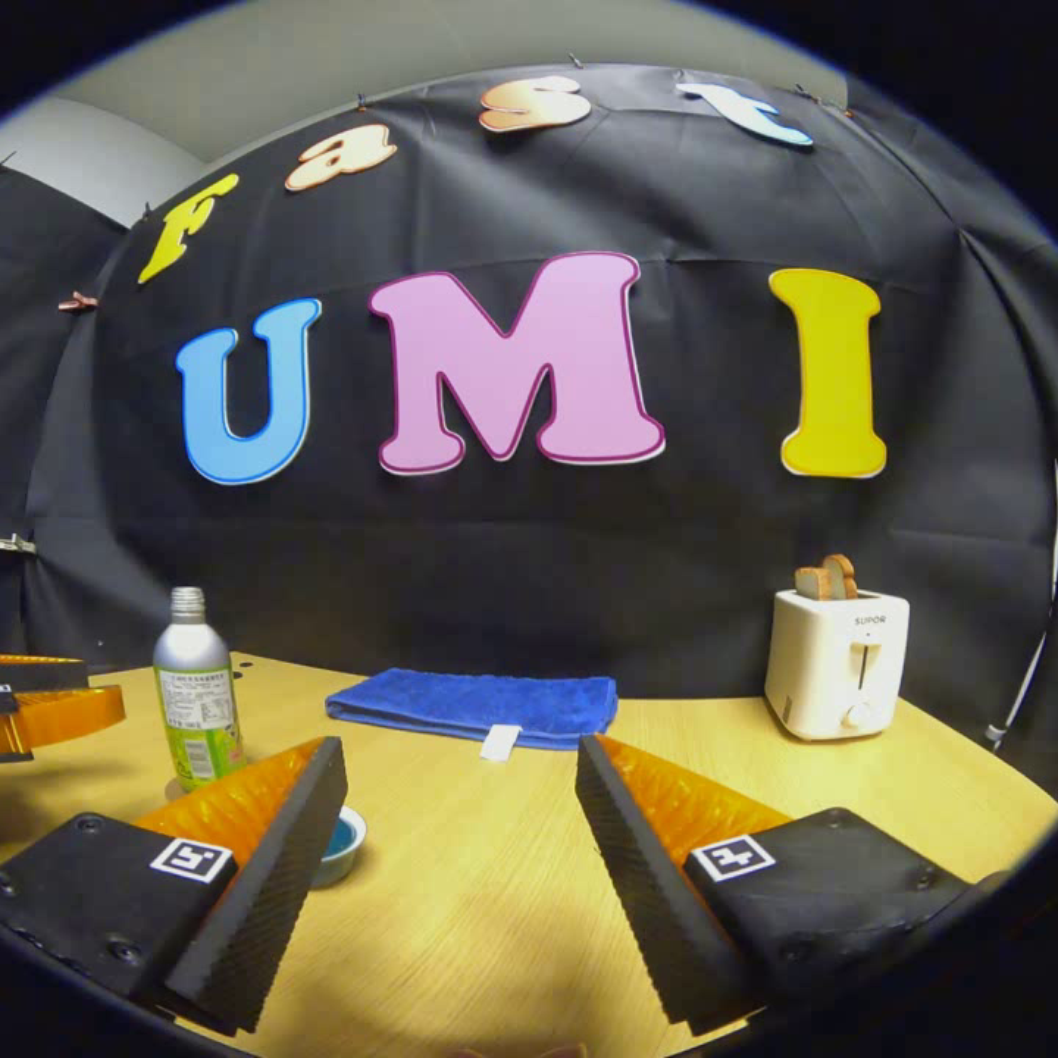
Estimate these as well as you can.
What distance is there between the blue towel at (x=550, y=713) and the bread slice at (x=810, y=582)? 35.6 cm
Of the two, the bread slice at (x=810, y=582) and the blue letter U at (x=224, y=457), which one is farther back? the blue letter U
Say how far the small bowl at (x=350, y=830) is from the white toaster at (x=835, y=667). 43.5 cm
